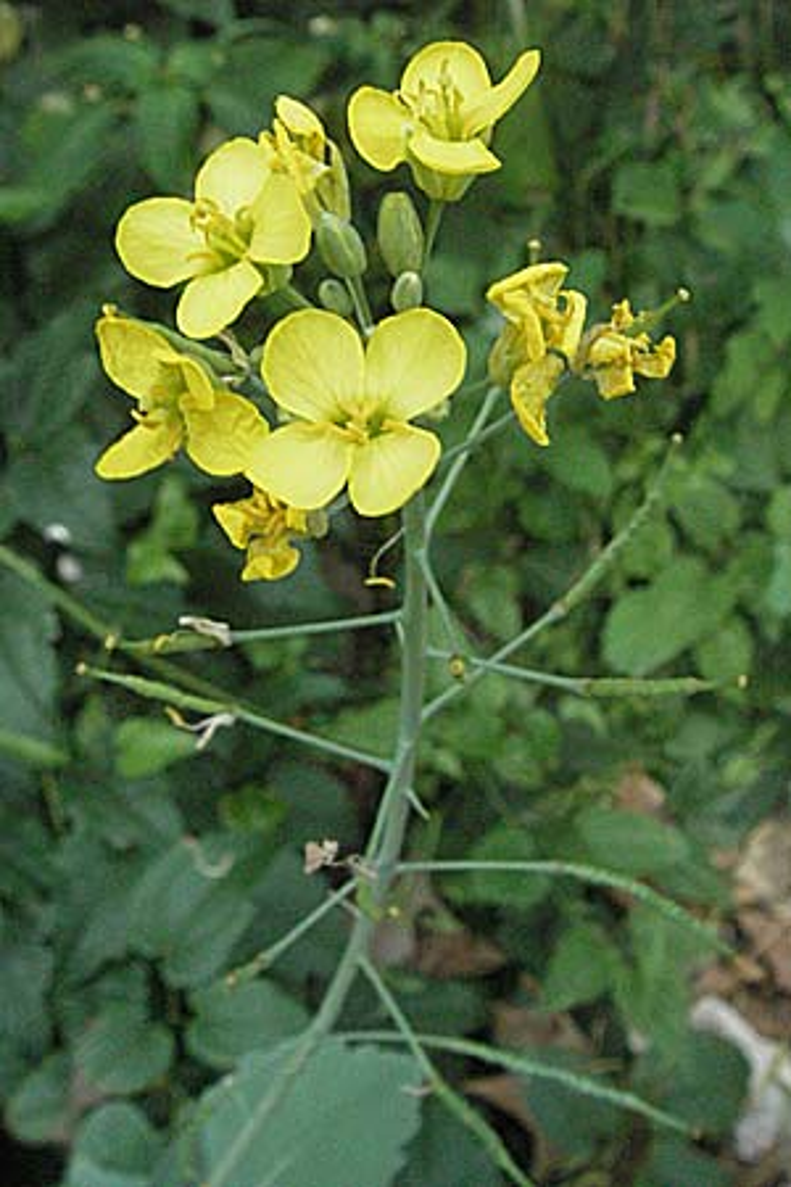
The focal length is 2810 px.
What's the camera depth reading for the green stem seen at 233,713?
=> About 0.278 m.
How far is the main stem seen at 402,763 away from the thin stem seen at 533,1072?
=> About 0.035 m.
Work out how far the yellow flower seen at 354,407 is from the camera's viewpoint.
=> About 0.248 m.
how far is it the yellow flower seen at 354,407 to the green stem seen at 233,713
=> About 0.043 m.
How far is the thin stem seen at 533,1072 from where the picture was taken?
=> About 0.290 m.
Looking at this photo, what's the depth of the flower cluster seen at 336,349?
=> About 0.247 m.
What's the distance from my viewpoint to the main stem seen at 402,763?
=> About 0.285 m.
